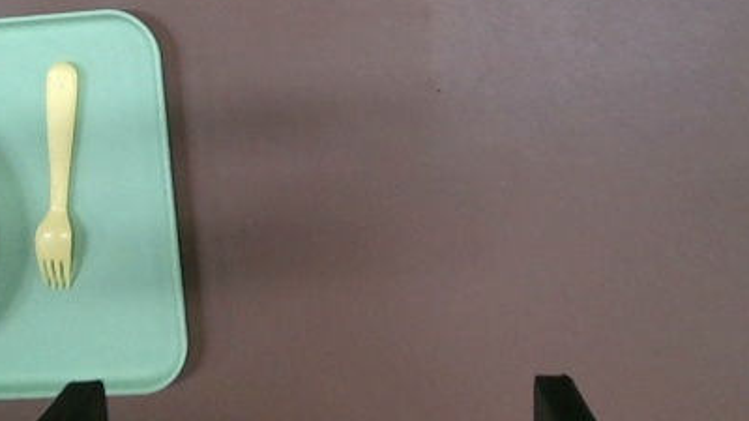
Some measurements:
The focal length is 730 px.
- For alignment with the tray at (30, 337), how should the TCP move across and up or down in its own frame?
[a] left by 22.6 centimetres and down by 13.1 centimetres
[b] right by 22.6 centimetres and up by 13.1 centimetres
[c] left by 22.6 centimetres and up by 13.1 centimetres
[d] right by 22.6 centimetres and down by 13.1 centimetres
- [a]
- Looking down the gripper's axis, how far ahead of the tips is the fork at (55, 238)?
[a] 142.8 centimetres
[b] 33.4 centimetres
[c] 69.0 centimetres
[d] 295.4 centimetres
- [b]
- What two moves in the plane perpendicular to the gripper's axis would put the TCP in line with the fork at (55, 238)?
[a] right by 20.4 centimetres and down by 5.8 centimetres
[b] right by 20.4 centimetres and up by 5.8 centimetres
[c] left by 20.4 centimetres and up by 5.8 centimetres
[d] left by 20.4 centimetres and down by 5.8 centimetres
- [d]
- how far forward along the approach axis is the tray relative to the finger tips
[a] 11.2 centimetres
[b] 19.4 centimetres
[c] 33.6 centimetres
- [c]
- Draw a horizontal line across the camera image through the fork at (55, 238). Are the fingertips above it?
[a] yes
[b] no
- [b]
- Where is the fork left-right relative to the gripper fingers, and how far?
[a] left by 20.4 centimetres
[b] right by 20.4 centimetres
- [a]
